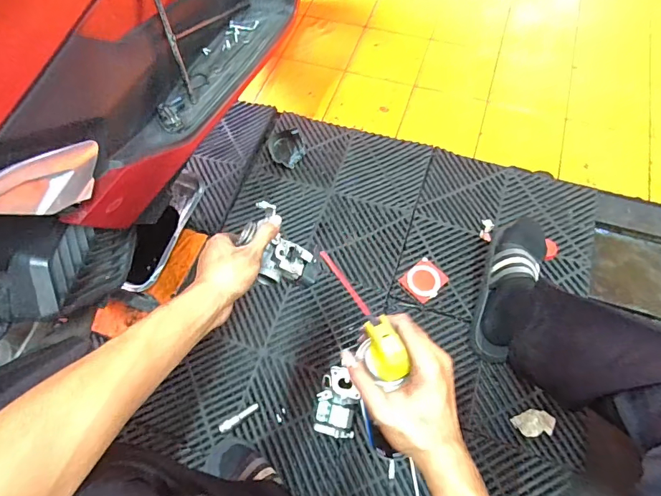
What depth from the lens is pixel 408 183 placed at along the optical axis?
38.63 inches

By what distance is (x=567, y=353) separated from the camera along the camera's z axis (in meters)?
0.562

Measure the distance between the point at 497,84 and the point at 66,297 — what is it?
1.126m

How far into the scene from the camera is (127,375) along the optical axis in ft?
1.019

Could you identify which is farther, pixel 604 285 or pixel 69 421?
pixel 604 285

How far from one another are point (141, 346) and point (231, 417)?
48.2 cm

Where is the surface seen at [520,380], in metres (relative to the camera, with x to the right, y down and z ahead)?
(0.359, 0.249, 0.770)

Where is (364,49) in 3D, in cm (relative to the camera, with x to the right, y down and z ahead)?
(10.1, -58.7, 121.0)

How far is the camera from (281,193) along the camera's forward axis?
984mm

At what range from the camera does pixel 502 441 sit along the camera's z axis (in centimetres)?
71.7

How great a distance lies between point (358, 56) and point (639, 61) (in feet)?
2.622

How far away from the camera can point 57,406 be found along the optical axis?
0.892 feet

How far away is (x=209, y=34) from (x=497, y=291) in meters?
0.754

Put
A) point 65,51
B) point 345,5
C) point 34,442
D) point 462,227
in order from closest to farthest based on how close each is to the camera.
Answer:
point 34,442, point 65,51, point 462,227, point 345,5

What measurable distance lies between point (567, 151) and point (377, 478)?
34.18 inches

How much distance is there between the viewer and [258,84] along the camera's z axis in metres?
1.150

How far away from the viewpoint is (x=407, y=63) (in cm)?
118.4

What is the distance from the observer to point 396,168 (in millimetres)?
1012

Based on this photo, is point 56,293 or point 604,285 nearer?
point 56,293

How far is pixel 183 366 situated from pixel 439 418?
58.7 cm

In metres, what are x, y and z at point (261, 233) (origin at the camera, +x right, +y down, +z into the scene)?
(-0.080, -0.017, 0.474)

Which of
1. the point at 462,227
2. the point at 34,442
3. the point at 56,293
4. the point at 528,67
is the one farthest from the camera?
the point at 528,67

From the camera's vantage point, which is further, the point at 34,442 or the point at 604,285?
the point at 604,285
